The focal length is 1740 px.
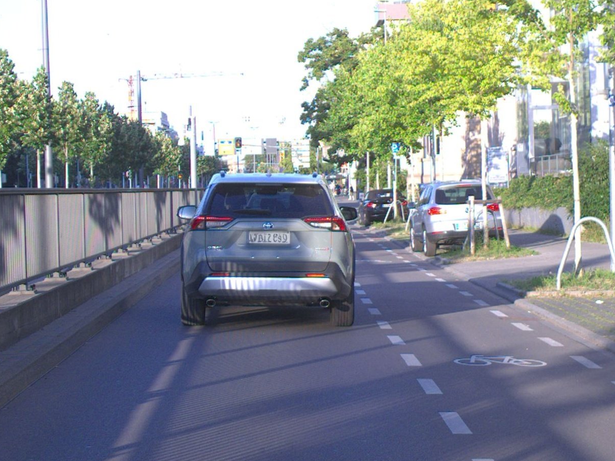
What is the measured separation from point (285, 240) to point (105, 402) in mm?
5497

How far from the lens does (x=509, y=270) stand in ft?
99.6

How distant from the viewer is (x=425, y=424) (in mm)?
11124

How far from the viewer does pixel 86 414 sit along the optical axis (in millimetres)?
11509

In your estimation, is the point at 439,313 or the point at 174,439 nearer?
the point at 174,439

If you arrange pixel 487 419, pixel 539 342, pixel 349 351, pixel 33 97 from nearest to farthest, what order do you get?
1. pixel 487 419
2. pixel 349 351
3. pixel 539 342
4. pixel 33 97

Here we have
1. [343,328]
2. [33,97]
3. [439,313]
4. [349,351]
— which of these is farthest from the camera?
[33,97]

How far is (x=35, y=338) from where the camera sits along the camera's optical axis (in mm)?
15089

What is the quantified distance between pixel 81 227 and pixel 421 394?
318 inches

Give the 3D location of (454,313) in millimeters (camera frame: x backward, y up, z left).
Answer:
(-20782, -979, -1757)

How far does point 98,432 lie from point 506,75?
2522cm

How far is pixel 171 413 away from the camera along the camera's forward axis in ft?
37.9

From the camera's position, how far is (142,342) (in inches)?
653

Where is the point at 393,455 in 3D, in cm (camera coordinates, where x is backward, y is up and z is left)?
(-983, -126, -48)

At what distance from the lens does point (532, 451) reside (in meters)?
10.1

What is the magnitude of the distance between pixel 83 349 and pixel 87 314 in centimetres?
270

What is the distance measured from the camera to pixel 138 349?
52.2ft

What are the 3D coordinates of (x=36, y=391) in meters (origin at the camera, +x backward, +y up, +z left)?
(-12.58, -1.16, 1.96)

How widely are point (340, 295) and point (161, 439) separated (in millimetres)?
7051

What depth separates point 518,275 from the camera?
28480 millimetres

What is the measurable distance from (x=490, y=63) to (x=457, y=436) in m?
24.9

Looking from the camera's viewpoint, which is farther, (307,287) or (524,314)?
(524,314)

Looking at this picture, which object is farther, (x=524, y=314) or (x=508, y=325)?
(x=524, y=314)
